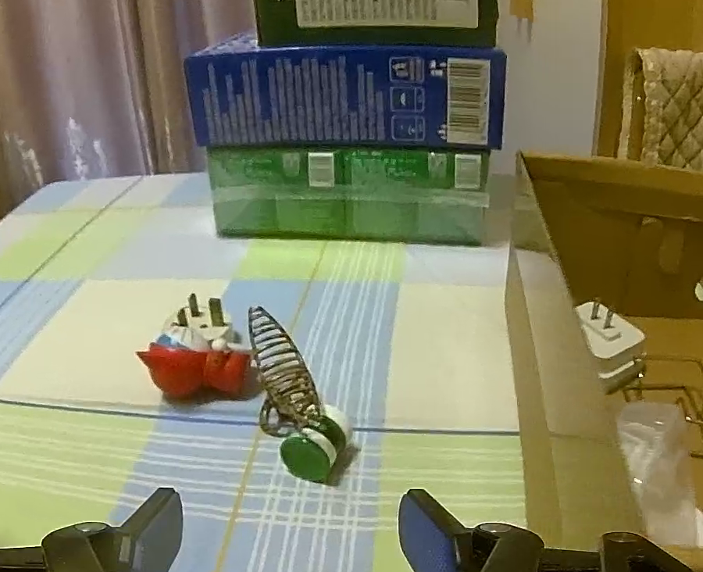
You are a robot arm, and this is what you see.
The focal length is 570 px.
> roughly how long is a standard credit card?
About 8.6 cm
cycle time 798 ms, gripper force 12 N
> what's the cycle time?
The cycle time is 798 ms.
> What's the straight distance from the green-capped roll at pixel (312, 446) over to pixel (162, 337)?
about 12.7 cm
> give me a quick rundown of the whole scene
A table with a checked cloth in blue, green and white has a few small items on it: a red object, a plug with three pins, a brown hair-clip-like piece and a small green and white cylinder. Boxes are stacked at the back, and an open cardboard box on the right holds a white plug adapter and some other bits. Dark gripper fingers show along the bottom edge.
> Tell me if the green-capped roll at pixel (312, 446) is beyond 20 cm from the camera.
yes
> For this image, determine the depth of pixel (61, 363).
about 40.7 cm
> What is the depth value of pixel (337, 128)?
about 50.8 cm
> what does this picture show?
A gripper's view of a checked tablecloth with small items on it, stacked boxes behind and an open cardboard box to the right.
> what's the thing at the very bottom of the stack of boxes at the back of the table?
It's a green box.
